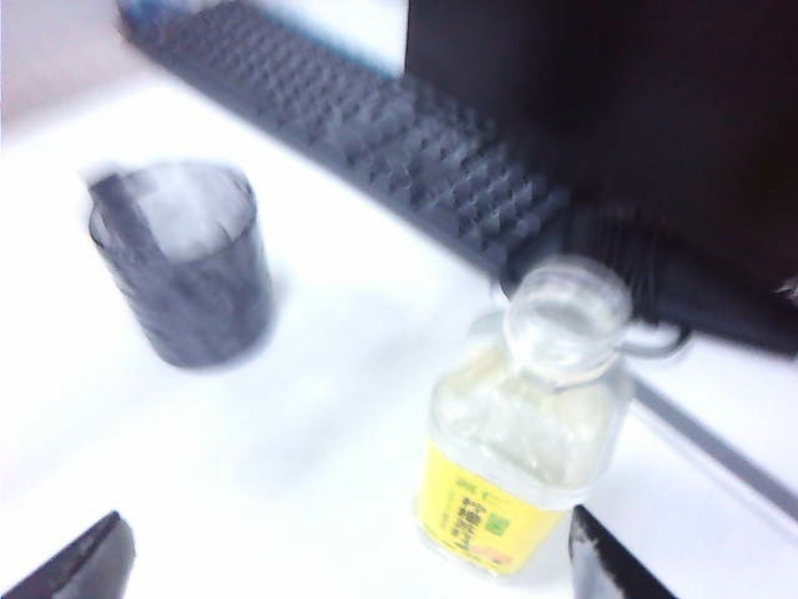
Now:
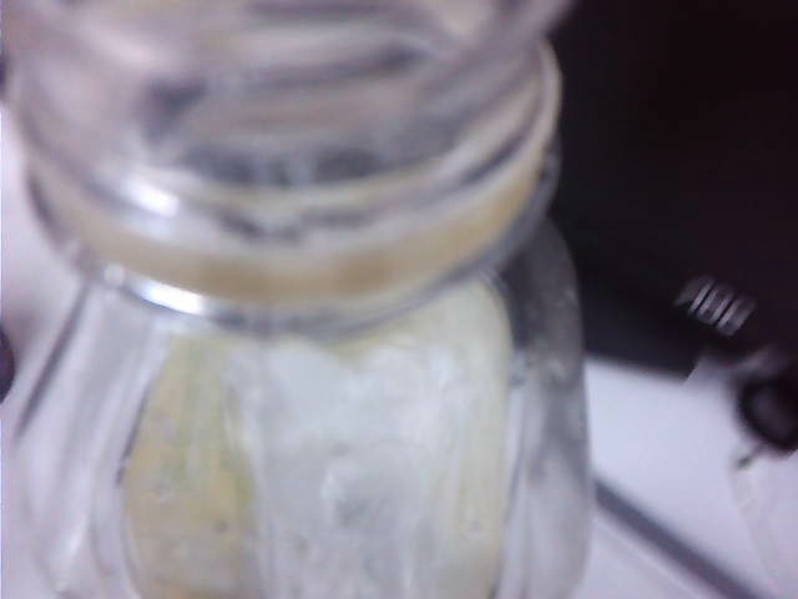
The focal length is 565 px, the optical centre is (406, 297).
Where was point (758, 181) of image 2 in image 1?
out of view
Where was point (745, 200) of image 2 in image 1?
out of view
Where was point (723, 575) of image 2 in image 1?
out of view
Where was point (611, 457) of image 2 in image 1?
[715, 409]
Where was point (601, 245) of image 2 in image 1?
[713, 232]
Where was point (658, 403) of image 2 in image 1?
[764, 369]
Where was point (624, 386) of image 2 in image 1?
[732, 353]
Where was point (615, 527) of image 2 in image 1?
[713, 462]
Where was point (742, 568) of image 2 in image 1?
out of view
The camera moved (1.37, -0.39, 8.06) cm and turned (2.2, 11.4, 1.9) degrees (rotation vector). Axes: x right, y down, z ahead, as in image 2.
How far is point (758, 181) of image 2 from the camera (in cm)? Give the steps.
Same point in image 1: out of view, so can't triangulate
Depth ≈ 19.2 cm
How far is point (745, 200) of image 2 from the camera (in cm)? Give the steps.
Same point in image 1: out of view, so can't triangulate
Depth ≈ 19.8 cm
